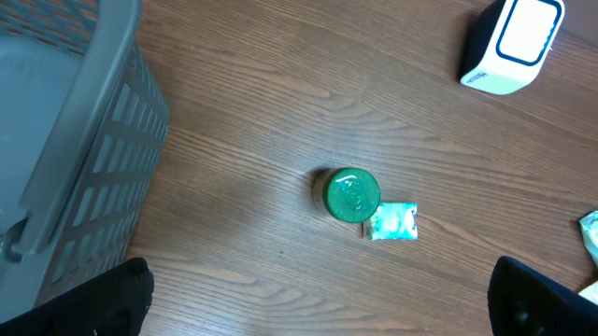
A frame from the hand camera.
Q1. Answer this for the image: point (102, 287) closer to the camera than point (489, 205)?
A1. Yes.

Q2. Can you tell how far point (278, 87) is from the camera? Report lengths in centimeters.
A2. About 42.9 cm.

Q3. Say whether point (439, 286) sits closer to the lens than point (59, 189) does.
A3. No.

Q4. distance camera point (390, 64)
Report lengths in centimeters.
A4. About 45.7 cm.

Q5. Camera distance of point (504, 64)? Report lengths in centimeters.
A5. About 41.6 cm.

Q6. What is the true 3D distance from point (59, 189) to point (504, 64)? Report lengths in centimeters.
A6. About 50.4 cm.

